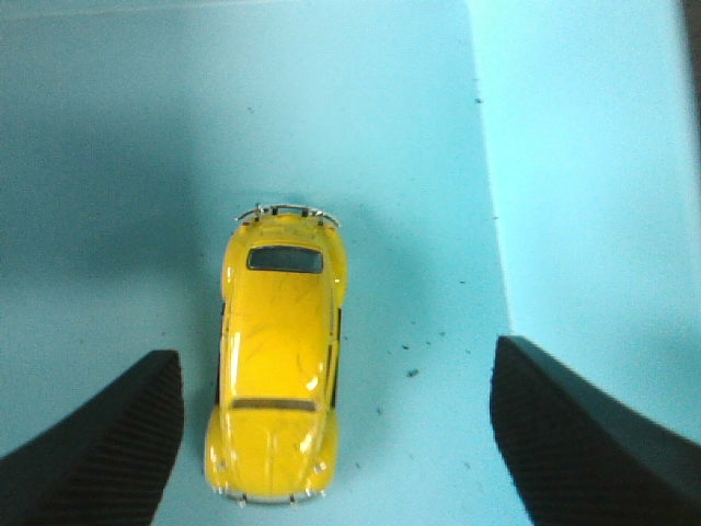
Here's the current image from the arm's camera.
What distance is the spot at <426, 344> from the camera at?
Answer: 22.8 cm.
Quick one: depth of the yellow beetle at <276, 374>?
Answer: 18.3 cm.
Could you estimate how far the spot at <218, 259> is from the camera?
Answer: 22.5 cm.
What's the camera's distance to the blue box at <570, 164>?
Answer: 18.3 cm.
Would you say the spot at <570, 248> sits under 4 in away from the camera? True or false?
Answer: False.
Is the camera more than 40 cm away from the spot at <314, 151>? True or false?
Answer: False.
